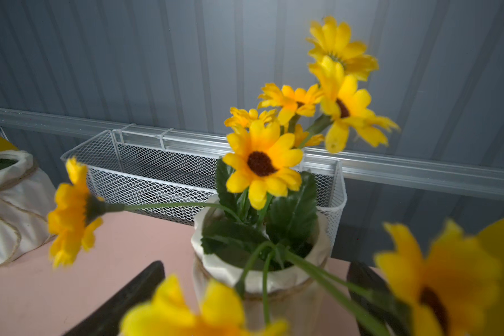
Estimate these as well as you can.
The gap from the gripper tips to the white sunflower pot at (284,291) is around 14 millimetres.
